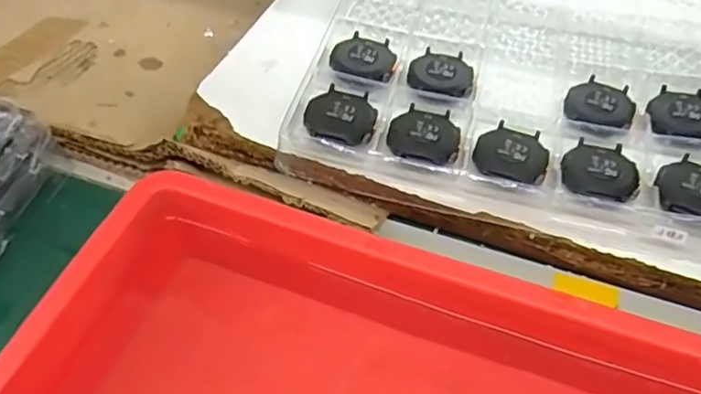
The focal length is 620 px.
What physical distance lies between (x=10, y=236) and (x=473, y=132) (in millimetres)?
309

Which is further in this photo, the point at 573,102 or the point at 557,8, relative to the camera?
the point at 557,8

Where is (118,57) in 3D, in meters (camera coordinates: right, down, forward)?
(-0.189, -0.114, 0.506)

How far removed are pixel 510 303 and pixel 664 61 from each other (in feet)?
0.983

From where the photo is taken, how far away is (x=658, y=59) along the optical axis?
0.483m

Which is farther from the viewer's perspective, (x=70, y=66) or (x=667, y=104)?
(x=70, y=66)

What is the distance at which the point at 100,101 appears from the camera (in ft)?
1.516

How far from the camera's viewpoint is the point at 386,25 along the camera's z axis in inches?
19.76

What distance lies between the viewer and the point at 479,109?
0.434m

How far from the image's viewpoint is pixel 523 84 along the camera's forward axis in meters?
0.459

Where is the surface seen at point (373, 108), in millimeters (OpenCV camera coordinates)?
(16, -62, 428)

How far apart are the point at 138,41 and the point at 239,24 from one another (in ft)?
0.283

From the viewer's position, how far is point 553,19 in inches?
20.47

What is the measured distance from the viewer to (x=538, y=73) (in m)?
0.470

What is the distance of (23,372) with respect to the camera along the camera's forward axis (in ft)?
0.888

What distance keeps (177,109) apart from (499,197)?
0.249m

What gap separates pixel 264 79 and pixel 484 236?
0.202m

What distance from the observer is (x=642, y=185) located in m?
0.391

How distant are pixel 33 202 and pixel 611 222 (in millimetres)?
369

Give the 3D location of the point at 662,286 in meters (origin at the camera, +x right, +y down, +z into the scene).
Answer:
(0.188, 0.054, 0.367)

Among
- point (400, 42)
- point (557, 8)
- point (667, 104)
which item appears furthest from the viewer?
point (557, 8)

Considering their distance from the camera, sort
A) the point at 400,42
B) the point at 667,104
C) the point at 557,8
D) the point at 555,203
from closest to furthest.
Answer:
the point at 555,203 → the point at 667,104 → the point at 400,42 → the point at 557,8

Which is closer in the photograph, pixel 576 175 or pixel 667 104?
pixel 576 175
